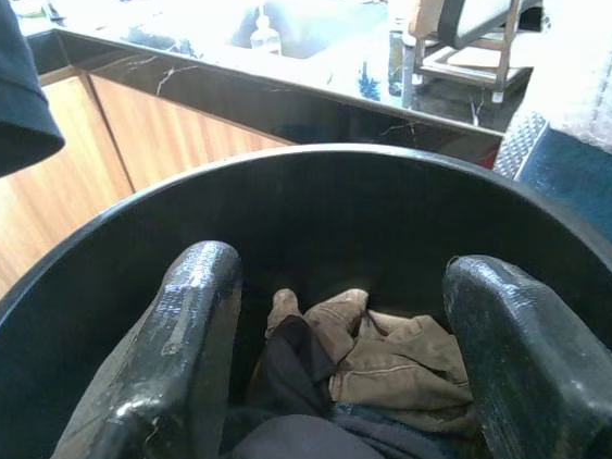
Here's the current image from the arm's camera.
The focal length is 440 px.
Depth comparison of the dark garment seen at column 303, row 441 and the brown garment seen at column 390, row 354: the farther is the brown garment.
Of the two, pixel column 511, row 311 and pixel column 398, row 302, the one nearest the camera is pixel column 511, row 311.
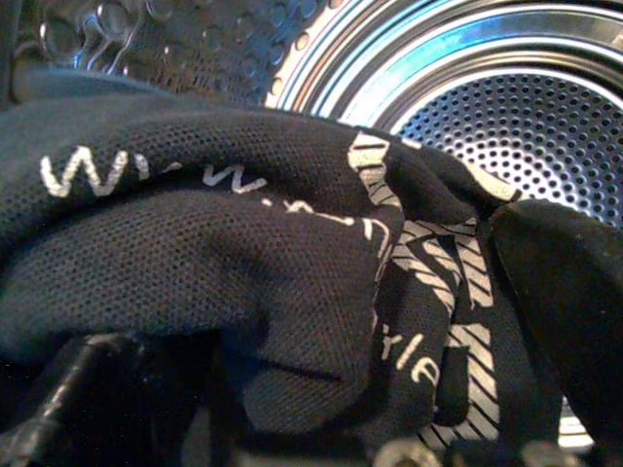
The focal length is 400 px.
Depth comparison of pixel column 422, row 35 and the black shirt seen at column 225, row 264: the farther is pixel column 422, row 35.
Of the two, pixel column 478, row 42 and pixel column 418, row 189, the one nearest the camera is pixel column 418, row 189.
